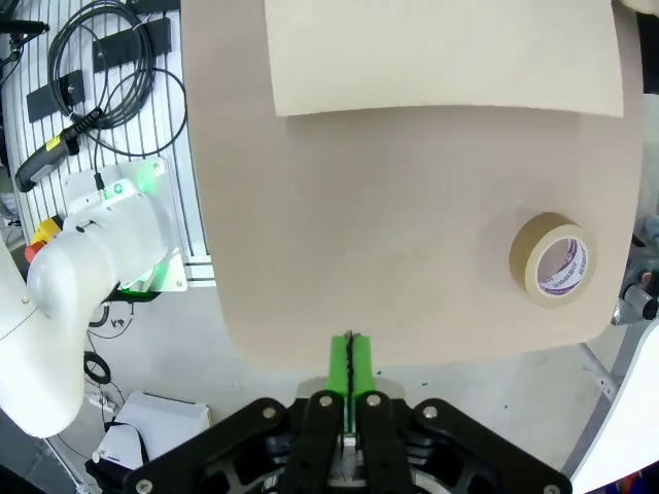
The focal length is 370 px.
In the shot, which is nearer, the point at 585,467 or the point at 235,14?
the point at 235,14

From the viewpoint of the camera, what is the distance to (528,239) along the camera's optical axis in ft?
1.294

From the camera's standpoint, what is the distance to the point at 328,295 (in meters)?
0.464

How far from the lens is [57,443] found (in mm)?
2098

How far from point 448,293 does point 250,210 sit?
10.54 inches

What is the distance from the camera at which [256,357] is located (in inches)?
19.91

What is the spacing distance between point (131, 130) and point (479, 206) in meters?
0.545

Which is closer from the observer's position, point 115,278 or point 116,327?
point 115,278

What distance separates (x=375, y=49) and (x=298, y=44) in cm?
6.1

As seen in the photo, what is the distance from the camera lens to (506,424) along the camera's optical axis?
1777 mm

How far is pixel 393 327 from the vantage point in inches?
18.81

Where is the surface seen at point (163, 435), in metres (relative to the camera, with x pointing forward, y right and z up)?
(1.474, -0.785, -0.847)

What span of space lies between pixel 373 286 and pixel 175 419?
160.5 cm

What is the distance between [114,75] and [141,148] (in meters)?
0.140

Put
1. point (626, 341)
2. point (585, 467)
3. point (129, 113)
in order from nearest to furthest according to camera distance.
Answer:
1. point (129, 113)
2. point (585, 467)
3. point (626, 341)

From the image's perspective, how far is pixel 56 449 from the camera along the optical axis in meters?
2.135

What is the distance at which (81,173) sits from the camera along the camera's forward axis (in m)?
0.544

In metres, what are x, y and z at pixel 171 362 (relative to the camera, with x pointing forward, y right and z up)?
(1.657, -0.781, -0.525)

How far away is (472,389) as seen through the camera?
1.672m

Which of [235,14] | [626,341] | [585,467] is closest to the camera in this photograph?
[235,14]

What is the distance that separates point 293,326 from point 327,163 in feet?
0.717

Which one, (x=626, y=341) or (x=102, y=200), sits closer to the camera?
(x=102, y=200)

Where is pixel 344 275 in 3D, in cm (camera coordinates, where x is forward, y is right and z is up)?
(45.1, 1.8, -2.3)
